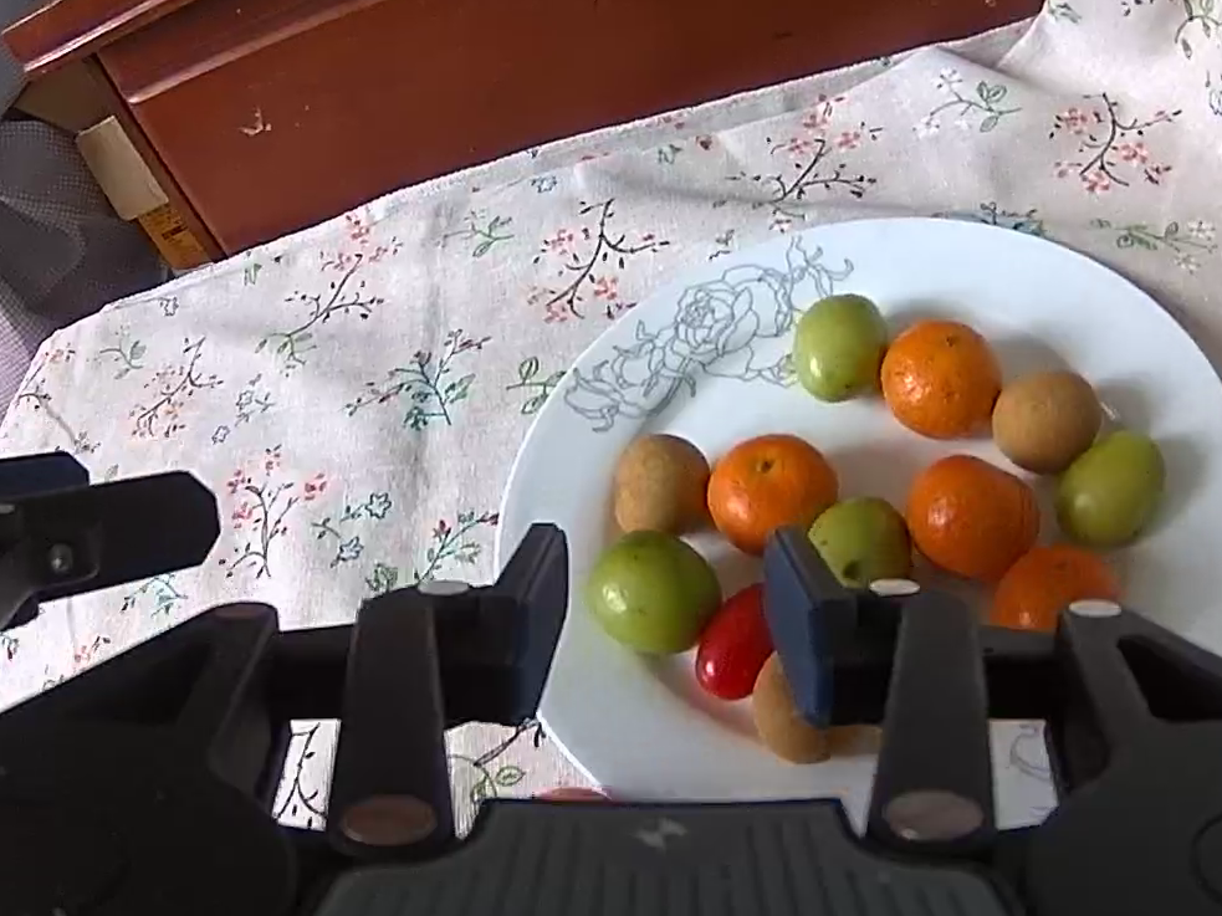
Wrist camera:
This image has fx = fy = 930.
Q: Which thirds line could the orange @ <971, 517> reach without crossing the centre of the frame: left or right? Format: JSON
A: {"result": "right"}
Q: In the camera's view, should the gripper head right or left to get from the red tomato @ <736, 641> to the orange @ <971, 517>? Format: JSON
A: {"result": "right"}
